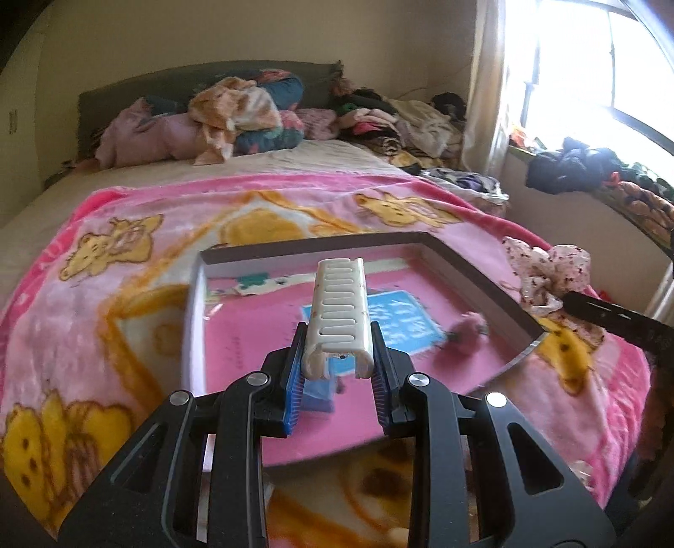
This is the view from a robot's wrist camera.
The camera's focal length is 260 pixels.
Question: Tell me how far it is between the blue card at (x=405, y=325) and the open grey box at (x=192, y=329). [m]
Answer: 0.189 metres.

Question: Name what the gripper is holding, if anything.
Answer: a white ridged plastic object

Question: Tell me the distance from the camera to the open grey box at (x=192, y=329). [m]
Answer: 0.174 metres.

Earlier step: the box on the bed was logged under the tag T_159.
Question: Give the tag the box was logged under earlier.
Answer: T_159

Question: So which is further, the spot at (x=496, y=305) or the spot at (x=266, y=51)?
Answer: The spot at (x=266, y=51).

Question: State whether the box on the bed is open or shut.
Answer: open

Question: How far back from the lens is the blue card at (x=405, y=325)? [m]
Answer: 0.241 metres.

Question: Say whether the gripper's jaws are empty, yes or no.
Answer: no

